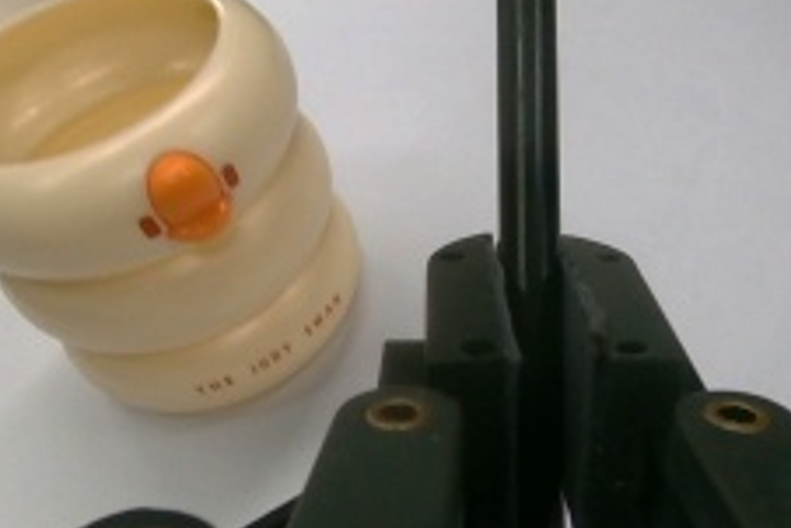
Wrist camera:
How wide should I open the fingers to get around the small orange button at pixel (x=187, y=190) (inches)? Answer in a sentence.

Side to side, the width of the small orange button at pixel (x=187, y=190) is about 0.7 in.

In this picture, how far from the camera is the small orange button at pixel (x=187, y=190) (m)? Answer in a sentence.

The range from the camera to the small orange button at pixel (x=187, y=190) is 0.175 m.

